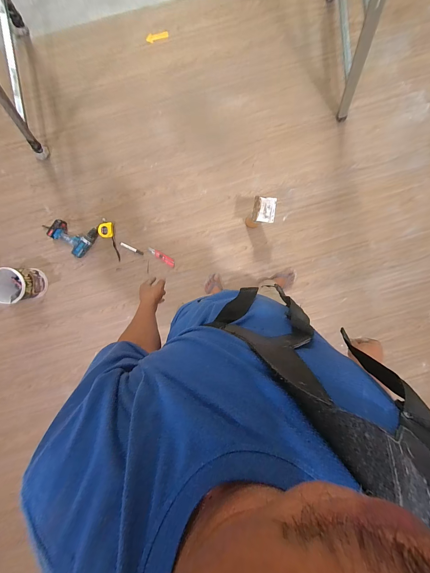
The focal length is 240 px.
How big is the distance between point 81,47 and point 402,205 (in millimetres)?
1833

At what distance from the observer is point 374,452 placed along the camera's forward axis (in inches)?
6.45

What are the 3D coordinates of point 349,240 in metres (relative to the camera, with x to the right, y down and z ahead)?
(0.753, -0.259, 1.324)

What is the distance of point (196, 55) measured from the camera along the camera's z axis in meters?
1.239

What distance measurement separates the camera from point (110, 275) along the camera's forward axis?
51.35 inches

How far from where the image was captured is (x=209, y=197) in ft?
4.251

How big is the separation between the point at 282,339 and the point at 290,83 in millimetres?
1449

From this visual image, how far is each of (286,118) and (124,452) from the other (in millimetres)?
1523

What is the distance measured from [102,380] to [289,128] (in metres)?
1.460

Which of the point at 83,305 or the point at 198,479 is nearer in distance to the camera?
the point at 198,479

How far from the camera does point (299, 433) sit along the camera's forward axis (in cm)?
18.7

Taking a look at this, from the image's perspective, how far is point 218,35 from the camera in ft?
4.047

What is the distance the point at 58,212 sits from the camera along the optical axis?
48.27 inches

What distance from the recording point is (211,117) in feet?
4.124

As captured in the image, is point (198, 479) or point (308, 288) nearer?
point (198, 479)

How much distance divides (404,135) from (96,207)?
164.7cm

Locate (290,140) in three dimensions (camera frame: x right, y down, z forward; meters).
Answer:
(0.401, -0.775, 1.253)

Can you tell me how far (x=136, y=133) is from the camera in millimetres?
1261

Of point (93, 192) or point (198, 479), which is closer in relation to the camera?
point (198, 479)

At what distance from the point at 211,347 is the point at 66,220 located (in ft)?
4.296

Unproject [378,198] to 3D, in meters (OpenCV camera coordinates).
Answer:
(0.874, -0.474, 1.266)
